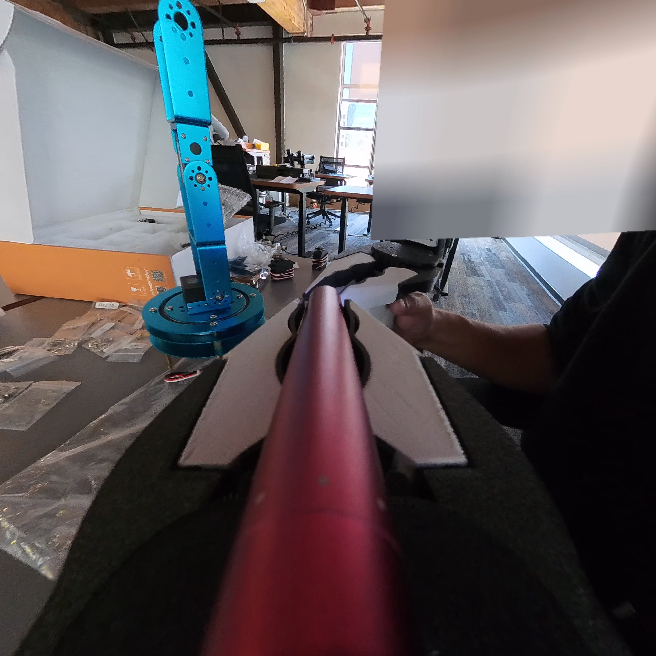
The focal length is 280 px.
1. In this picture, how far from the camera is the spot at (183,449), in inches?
2.6 inches
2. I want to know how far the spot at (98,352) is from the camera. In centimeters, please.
32.9 centimeters
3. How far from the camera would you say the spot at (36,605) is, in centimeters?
15.0 centimeters
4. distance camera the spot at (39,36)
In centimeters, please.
33.2 centimeters
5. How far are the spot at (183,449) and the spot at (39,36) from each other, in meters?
0.561 meters
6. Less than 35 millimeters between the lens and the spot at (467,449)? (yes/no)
No
